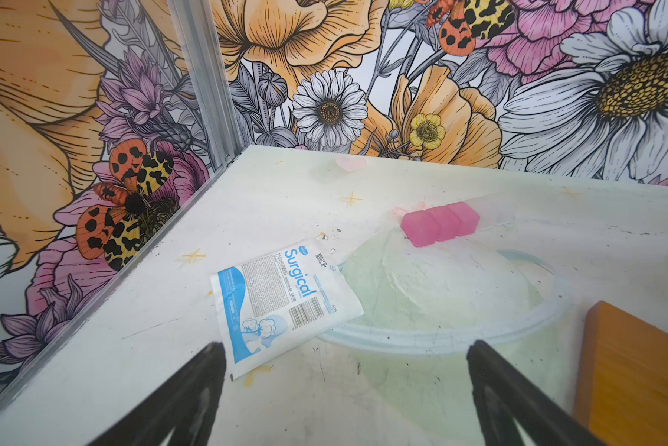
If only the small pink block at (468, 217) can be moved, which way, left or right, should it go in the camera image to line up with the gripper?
Left

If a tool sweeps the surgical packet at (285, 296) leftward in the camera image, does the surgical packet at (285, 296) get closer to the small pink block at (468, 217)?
No

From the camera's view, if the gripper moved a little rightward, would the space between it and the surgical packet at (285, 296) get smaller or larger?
Larger

